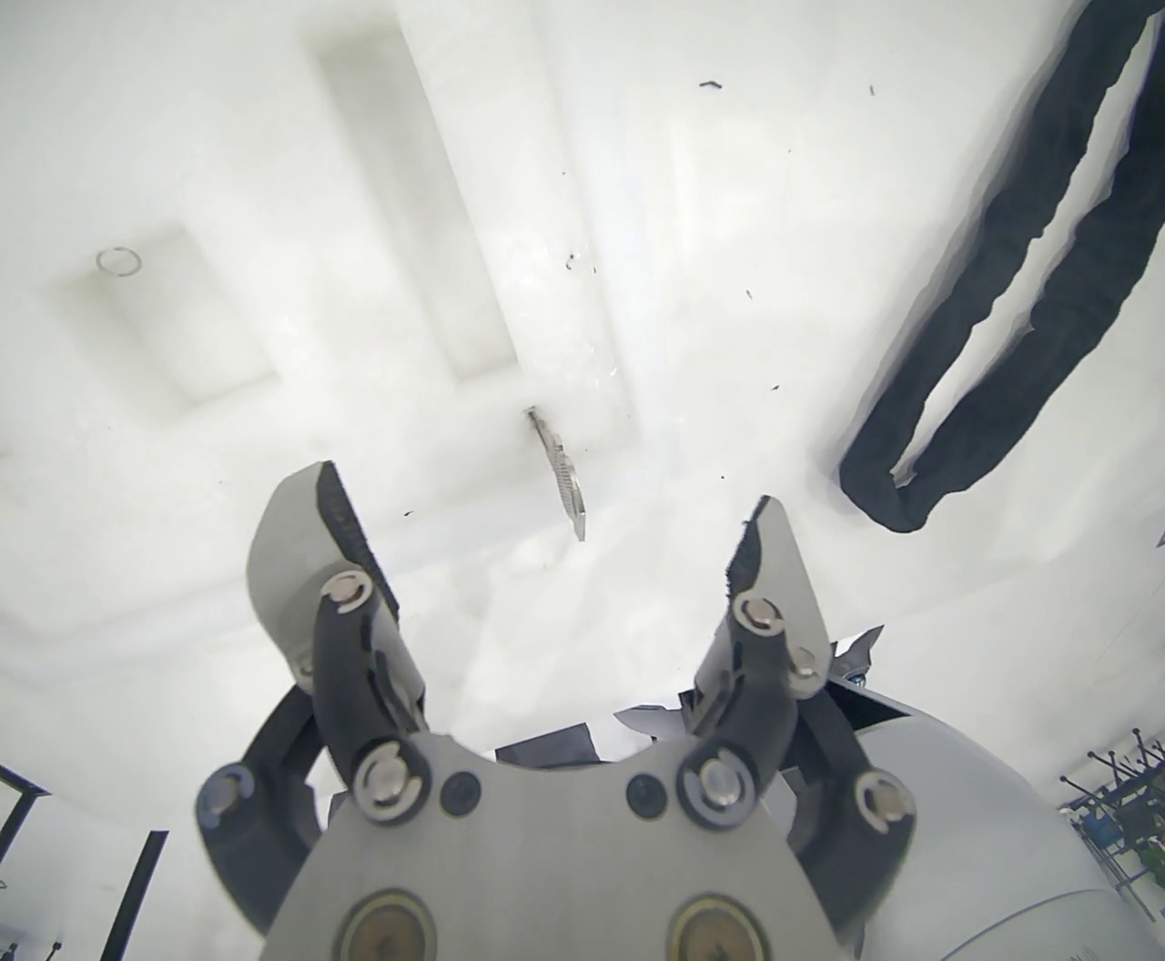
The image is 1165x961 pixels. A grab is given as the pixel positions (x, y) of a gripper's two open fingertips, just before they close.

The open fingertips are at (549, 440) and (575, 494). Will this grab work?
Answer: No

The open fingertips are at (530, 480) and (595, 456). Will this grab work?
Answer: Yes

